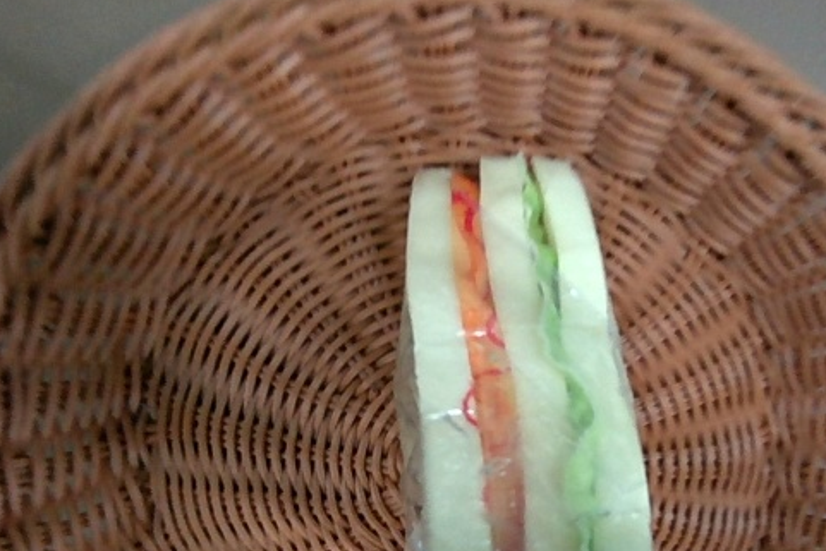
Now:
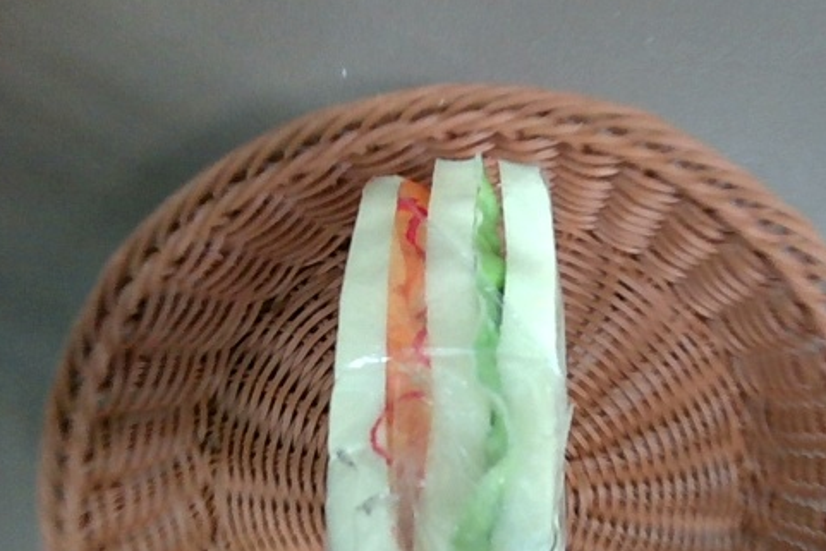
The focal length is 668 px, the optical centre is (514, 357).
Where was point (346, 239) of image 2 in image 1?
[304, 165]
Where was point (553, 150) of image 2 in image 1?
[545, 36]
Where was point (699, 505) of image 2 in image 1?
[720, 477]
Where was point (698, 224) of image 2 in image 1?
[715, 125]
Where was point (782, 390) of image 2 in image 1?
[814, 333]
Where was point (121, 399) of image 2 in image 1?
[25, 347]
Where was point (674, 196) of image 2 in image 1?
[687, 90]
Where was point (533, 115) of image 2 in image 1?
out of view
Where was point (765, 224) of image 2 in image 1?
[795, 117]
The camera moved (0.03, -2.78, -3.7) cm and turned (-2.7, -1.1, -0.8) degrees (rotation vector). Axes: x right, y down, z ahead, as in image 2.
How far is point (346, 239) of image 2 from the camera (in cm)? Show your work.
Same point in image 1: (304, 165)
Lens distortion: small
With the camera's turn undone = (304, 165) rotated by (2.7, 1.1, 0.8) degrees = (318, 129)
Parallax in y = 129 - 239 = -110 px
Pixels from centre = 129 - 357 = -228 px
Depth = (focal length × move down - pixels from centre × move ahead) / parallax = (668 × (-2.78) - (-228) × (-3.7)) / (-110) = (-1857.04 - 843.6) / (-110) = -2700.64 / (-110) = 24.6 cm
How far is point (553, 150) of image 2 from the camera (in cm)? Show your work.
Same point in image 1: (545, 36)
Lens distortion: small
With the camera's turn undone = (545, 36) rotated by (2.7, 1.1, 0.8) degrees = (564, -4)
Parallax in y = -4 - 150 = -154 px
Pixels from centre = -4 - 357 = -361 px
Depth = (focal length × move down - pixels from centre × move ahead) / parallax = (668 × (-2.78) - (-361) × (-3.7)) / (-154) = (-1857.04 - 1335.7) / (-154) = -3192.74 / (-154) = 20.7 cm
